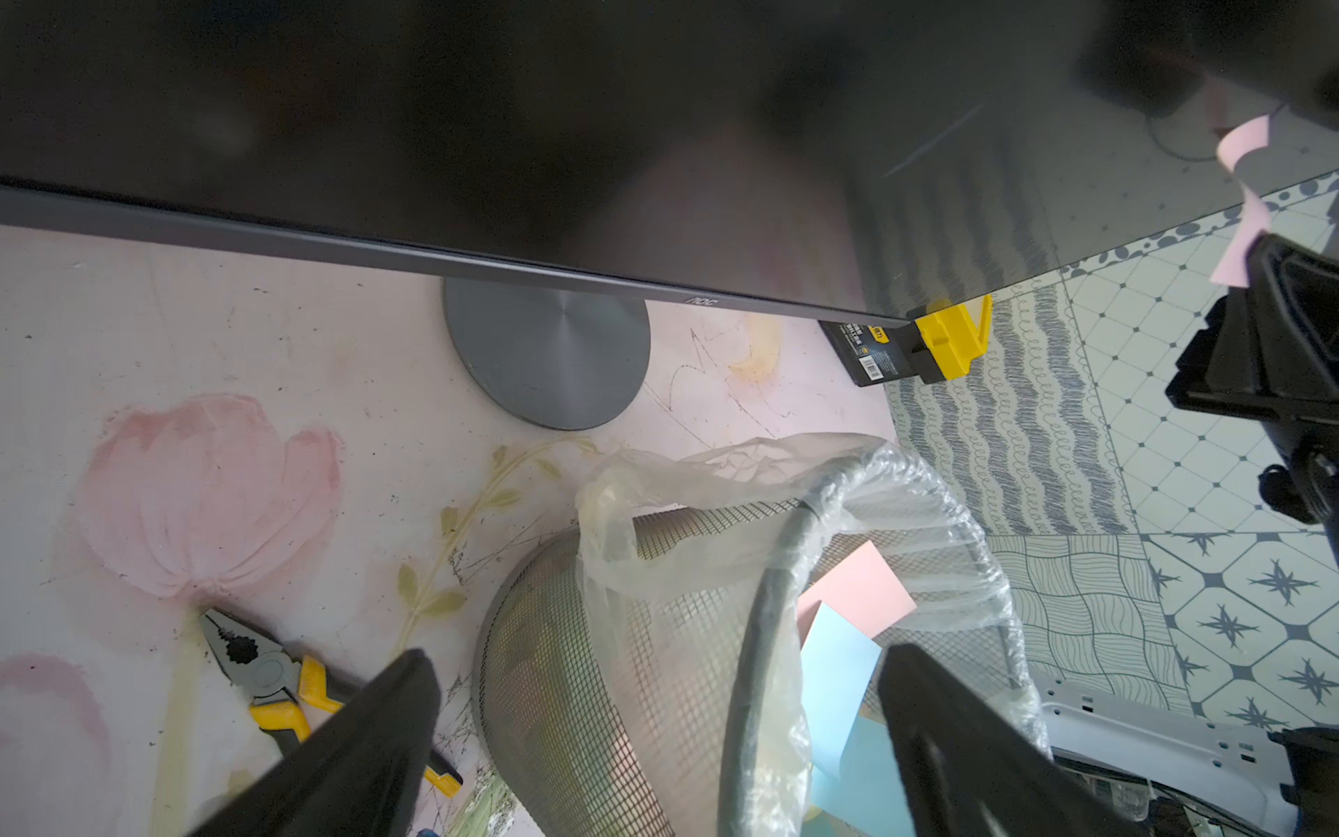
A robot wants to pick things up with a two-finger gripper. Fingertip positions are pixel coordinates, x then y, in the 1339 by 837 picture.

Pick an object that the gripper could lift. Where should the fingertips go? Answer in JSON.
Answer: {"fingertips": [[213, 720], [307, 626]]}

